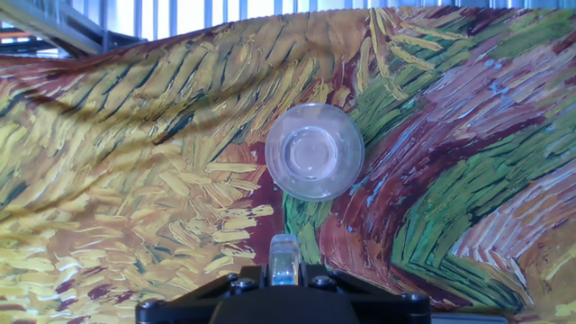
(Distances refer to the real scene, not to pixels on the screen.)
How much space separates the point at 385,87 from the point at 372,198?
126 millimetres

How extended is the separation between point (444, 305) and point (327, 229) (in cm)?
15.4

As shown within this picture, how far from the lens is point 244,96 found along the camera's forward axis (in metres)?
0.46

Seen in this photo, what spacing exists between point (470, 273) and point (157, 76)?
414 millimetres

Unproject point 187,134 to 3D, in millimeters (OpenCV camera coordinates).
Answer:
(-116, -27, 456)

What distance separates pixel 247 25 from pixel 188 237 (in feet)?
0.81

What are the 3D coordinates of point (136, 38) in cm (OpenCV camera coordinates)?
(-17.2, -13.4, 45.6)

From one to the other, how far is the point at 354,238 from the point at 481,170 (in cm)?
16.2

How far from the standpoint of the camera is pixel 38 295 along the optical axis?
1.495 feet

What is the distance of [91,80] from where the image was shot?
18.11 inches

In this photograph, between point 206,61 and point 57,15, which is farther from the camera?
point 206,61

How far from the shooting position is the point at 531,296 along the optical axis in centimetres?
45.4

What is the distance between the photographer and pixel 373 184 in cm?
45.8

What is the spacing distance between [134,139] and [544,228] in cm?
46.7

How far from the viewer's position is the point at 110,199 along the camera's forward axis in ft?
1.49

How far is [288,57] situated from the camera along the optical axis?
458 millimetres

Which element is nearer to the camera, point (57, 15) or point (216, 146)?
point (57, 15)

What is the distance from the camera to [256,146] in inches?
18.09

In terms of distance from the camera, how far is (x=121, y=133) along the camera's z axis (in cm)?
44.9

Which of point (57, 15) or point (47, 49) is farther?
point (47, 49)

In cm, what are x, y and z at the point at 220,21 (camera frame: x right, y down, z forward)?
(-7.9, -15.5, 46.2)
